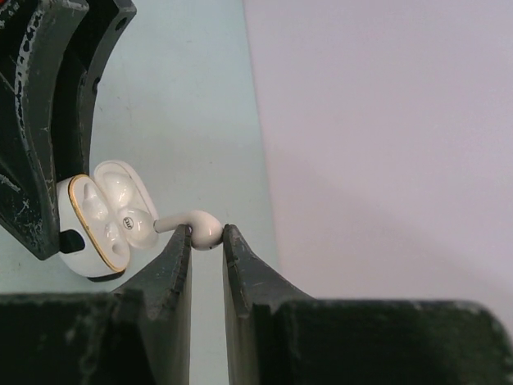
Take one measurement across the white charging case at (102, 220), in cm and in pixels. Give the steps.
True span ≈ 5.2 cm
Edges: (81, 175), (124, 268)
Span in pixels = √((124 - 81)² + (268 - 175)²) = 102 px
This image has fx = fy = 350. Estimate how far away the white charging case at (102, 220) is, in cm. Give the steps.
Depth = focal length × true span / span in pixels = 350 × 5.2 / 102 = 17.8 cm
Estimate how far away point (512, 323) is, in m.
0.55
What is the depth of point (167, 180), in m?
0.54
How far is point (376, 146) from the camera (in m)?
0.67
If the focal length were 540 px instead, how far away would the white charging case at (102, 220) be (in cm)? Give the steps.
Depth = focal length × true span / span in pixels = 540 × 5.2 / 102 = 27.5 cm
